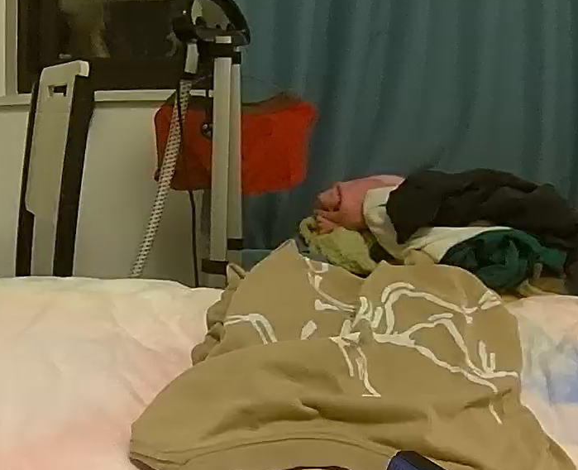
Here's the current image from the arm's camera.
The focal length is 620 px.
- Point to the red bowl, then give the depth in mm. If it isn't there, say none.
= none
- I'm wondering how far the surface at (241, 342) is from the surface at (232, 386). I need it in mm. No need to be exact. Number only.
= 49
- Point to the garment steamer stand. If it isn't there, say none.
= (216, 129)
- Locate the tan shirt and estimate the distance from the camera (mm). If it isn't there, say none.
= (356, 385), 449 mm
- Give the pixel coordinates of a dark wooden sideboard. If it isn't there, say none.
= none
